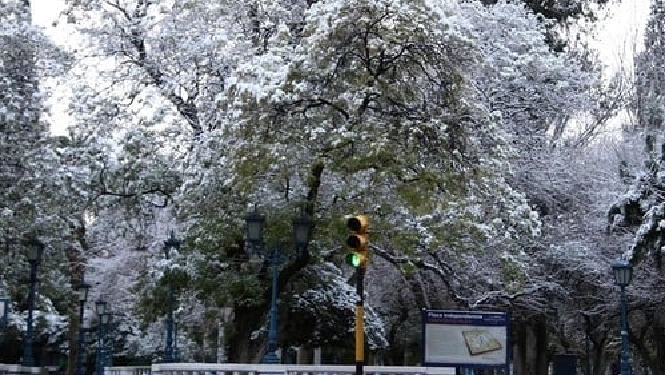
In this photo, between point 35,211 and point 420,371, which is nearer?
point 420,371

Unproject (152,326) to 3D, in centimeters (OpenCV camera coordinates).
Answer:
(-888, 684, 4618)

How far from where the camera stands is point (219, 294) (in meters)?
22.6

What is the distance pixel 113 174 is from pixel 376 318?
10.8m

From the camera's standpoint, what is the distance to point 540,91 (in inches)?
1193

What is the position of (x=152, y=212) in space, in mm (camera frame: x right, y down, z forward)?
(-5005, 704, 25995)

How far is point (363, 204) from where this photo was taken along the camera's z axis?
21.8 meters

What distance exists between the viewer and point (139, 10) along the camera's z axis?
991 inches

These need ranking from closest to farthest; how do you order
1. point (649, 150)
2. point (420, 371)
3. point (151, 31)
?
1. point (420, 371)
2. point (151, 31)
3. point (649, 150)

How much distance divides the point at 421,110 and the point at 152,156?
23.4 feet

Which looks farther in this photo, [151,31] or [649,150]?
[649,150]

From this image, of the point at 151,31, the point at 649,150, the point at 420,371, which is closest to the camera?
the point at 420,371

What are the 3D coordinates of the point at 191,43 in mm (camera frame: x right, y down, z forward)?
(-3531, -3601, 23285)

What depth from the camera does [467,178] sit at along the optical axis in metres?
21.3

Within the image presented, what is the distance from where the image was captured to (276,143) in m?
20.1

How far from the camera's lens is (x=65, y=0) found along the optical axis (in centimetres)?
2526

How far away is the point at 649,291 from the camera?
3019 cm

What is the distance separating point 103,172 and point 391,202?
7.69 m

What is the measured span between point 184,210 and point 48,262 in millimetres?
9320

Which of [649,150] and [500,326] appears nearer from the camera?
[500,326]

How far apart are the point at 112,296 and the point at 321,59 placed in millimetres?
27208

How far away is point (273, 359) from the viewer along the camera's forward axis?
61.1 ft

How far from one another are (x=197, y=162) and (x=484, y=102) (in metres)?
9.07
